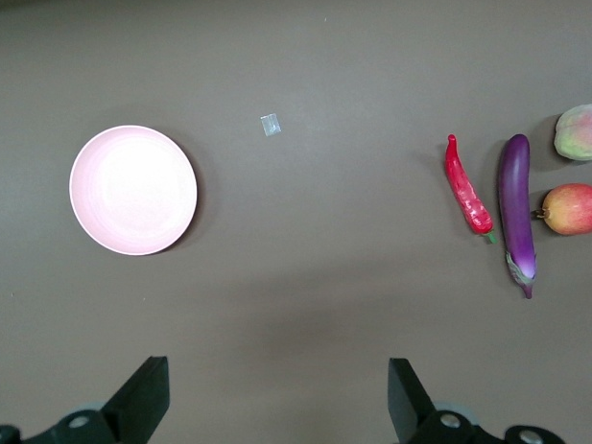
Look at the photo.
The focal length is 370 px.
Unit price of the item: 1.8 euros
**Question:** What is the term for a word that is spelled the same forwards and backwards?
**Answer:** Such a word is called a palindrome.

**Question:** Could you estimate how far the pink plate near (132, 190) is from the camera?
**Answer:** Approx. 589 mm

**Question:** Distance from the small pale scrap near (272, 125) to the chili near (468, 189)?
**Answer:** Approx. 312 mm

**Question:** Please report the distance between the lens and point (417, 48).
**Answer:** Approx. 548 mm

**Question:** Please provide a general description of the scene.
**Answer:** A plain grey surface holds a round, pale pink item on the left and a group of produce-like items on the right. A small, pale scrap lies between them, and the two dark fingers of a gripper extend into view from the bottom edge.

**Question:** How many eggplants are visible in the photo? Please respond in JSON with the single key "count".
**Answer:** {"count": 1}

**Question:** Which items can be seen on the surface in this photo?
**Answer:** The surface holds a pink plate, a small pale scrap, a red chili pepper, a purple eggplant, a reddish-orange round fruit and a pale green and pink fruit.

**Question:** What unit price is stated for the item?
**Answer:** 1.8 euros

